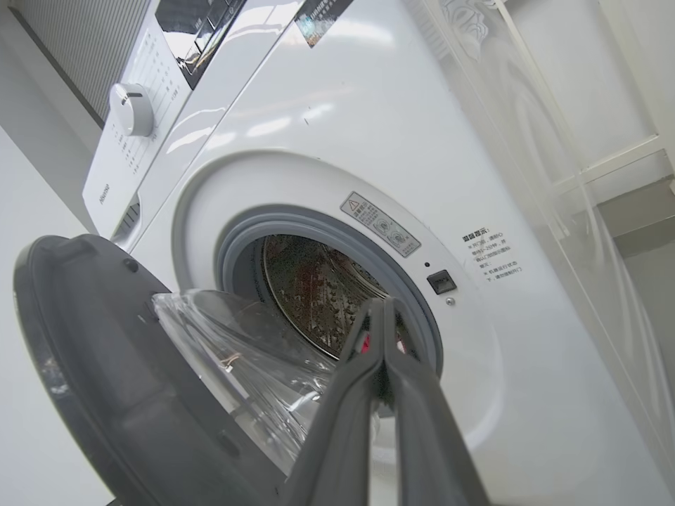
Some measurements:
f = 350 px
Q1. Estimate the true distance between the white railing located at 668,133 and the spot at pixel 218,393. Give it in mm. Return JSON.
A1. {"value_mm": 1075}

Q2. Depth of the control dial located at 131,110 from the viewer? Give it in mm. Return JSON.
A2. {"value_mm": 372}

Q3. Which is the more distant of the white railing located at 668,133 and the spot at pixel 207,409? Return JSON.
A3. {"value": "white railing located at 668,133"}

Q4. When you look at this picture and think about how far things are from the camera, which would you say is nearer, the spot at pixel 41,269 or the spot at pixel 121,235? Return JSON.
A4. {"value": "spot at pixel 41,269"}

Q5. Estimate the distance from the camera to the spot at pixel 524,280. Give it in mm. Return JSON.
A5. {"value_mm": 255}

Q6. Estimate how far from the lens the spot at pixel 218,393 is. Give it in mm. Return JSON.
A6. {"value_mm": 231}

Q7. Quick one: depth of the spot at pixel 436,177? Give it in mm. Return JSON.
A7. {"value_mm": 251}

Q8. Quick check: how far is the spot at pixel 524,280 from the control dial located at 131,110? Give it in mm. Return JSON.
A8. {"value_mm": 412}

